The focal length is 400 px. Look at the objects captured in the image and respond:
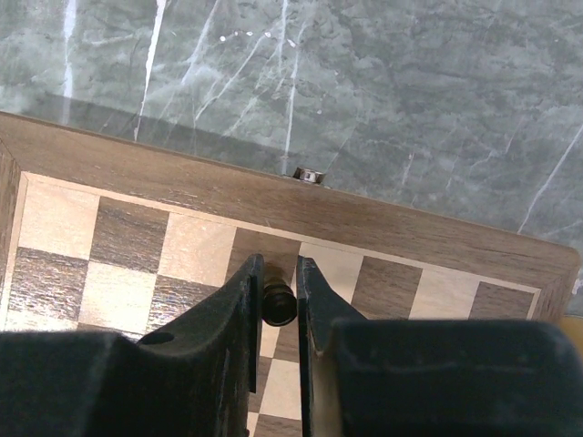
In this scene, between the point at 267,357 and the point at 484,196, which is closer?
the point at 267,357

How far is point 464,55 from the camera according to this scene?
201 millimetres

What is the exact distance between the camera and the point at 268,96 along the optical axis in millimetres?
197

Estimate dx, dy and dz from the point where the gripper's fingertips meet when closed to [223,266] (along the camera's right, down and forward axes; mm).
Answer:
(-28, 4, 35)

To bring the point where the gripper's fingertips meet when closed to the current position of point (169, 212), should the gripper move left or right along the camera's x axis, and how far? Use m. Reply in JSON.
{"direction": "left", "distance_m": 0.051}

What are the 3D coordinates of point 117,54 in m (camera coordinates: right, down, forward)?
(-0.084, -0.079, 0.189)

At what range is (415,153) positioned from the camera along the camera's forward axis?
0.21 meters

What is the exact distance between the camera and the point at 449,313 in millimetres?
196

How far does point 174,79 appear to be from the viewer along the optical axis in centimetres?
19.3

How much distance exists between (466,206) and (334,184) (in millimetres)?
75

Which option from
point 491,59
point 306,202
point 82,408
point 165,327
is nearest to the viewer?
point 82,408

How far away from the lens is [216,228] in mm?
181

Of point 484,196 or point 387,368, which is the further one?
point 484,196

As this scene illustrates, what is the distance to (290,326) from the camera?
191 millimetres

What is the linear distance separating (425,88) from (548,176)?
0.283ft

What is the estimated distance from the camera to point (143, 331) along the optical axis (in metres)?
0.19

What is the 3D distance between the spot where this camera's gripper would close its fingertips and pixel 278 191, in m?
0.04

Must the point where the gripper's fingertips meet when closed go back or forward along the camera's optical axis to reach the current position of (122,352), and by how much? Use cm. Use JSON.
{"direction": "back", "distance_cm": 11.3}

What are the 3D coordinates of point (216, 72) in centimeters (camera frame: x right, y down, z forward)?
(-3.7, -7.2, 19.4)

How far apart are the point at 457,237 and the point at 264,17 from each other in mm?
142

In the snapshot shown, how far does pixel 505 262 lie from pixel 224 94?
0.16m

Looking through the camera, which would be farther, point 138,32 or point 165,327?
point 138,32

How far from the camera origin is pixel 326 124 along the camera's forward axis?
20.2 cm

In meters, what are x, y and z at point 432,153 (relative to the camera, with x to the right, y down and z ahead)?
(0.075, -0.035, 0.208)

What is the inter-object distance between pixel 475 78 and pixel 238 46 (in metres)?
0.12

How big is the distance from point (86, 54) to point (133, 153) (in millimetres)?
59

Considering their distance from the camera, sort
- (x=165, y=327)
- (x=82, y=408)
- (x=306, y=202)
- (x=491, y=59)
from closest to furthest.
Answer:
(x=82, y=408)
(x=165, y=327)
(x=306, y=202)
(x=491, y=59)
